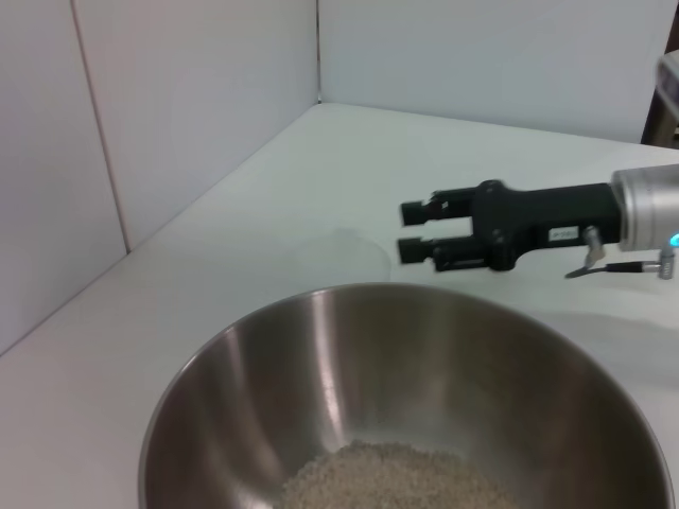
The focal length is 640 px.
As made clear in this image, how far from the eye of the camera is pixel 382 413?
0.38m

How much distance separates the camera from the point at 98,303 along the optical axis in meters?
0.51

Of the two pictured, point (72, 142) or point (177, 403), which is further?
point (72, 142)

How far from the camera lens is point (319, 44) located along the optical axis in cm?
81.5

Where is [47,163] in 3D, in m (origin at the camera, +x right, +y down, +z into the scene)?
(-0.199, -0.065, 0.455)

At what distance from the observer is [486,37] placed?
735 millimetres

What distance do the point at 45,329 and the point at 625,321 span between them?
0.42 meters

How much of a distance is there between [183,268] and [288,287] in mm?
94

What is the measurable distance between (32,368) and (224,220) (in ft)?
0.72

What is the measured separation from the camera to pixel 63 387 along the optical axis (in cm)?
43.3

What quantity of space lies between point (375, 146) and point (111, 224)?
320mm

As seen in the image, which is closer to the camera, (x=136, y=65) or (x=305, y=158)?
(x=136, y=65)

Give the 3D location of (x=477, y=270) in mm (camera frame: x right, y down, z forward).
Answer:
(119, 11, 531)

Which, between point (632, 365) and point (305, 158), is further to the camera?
point (305, 158)

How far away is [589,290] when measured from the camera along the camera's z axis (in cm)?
50.8

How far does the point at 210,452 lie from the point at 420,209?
9.36 inches

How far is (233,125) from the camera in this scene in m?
0.67

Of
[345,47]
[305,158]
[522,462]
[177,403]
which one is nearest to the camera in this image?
[177,403]

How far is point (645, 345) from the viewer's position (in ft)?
1.49

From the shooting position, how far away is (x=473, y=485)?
0.36m

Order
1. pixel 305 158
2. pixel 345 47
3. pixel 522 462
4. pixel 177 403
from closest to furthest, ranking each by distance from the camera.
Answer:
pixel 177 403
pixel 522 462
pixel 305 158
pixel 345 47

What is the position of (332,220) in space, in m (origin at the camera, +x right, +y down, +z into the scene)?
(0.000, -0.035, 0.603)

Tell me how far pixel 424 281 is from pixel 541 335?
18.2 centimetres
